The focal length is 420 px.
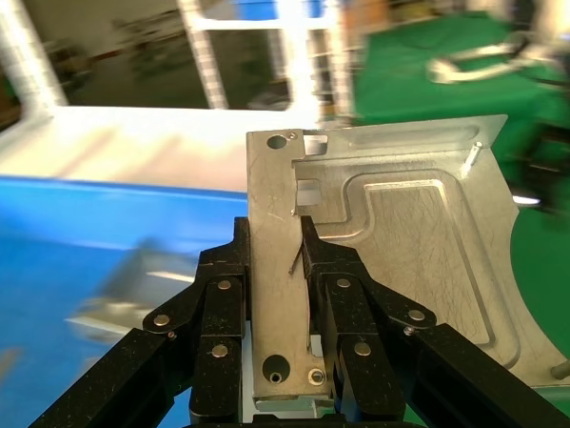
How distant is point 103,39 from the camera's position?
173.98 inches

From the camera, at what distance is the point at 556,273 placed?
2.121ft

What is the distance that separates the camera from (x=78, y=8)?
4275 mm

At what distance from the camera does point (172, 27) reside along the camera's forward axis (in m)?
4.38

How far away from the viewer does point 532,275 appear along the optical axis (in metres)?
0.65
